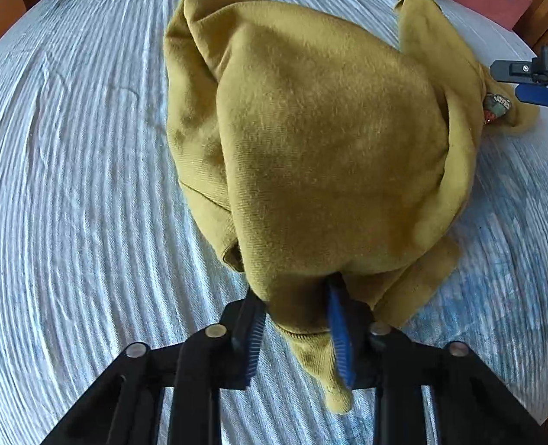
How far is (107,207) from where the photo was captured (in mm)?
126

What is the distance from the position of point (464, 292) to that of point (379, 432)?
123 millimetres

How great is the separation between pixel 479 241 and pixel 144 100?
0.24 meters

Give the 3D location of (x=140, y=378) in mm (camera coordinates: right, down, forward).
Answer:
(-37, 43, 57)

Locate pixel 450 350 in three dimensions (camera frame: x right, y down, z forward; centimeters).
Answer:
(5.2, 4.0, 6.0)

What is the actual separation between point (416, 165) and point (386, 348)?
0.277ft

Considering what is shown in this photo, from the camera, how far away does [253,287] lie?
0.10 metres

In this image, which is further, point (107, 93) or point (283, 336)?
point (107, 93)

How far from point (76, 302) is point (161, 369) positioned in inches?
3.27

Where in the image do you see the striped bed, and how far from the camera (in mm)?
(81, 160), 134 mm

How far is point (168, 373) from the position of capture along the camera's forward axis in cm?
6.5

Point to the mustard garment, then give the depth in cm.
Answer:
(323,143), 9.6 cm

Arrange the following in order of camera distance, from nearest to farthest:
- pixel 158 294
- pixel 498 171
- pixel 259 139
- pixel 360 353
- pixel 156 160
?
pixel 360 353 → pixel 259 139 → pixel 158 294 → pixel 156 160 → pixel 498 171

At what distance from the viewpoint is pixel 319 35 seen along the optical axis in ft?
0.34

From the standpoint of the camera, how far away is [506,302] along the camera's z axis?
12.3cm

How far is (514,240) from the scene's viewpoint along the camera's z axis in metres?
0.14

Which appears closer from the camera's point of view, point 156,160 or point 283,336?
point 283,336

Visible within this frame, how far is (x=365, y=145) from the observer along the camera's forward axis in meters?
0.10

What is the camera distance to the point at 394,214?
4.29 inches
